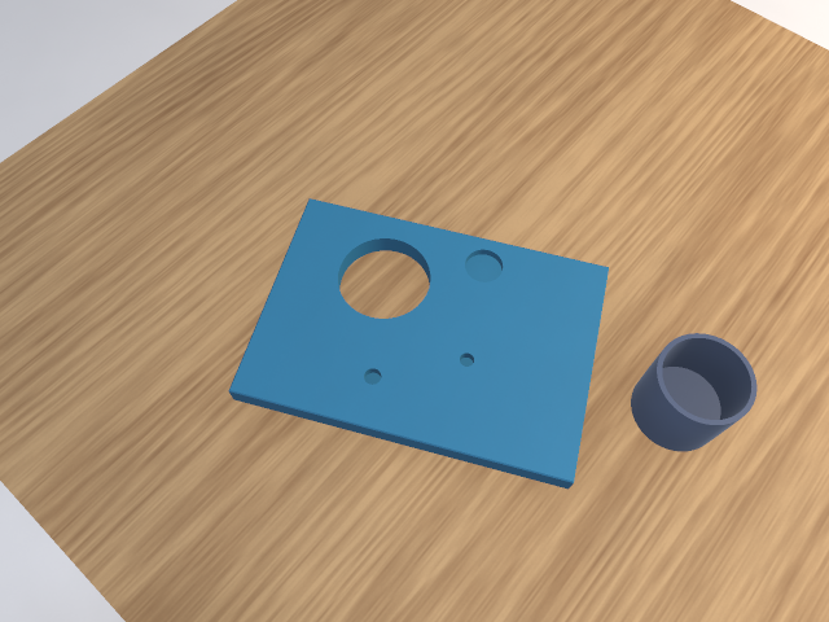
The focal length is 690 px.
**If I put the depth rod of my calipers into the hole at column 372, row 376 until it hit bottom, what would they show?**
Approximately 0.4 cm

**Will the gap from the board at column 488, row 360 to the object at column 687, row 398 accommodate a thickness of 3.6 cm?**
No

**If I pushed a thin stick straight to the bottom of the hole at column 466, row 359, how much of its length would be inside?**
Approximately 0.4 cm

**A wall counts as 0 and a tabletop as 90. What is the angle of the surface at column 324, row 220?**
Approximately 90°

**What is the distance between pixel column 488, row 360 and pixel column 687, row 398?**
Approximately 7.8 cm

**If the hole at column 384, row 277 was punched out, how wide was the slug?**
Approximately 3.9 cm

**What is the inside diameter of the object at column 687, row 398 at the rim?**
Approximately 3.1 cm

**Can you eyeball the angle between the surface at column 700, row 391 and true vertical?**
Approximately 90°

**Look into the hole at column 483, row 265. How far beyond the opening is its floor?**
Approximately 0.4 cm

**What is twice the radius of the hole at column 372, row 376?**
Approximately 0.7 cm

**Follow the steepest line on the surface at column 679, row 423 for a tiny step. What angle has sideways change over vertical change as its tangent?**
Approximately 0°

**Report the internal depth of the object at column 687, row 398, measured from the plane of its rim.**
Approximately 2.7 cm

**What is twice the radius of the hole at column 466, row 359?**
Approximately 0.6 cm

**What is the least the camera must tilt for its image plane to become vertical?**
Approximately 63°

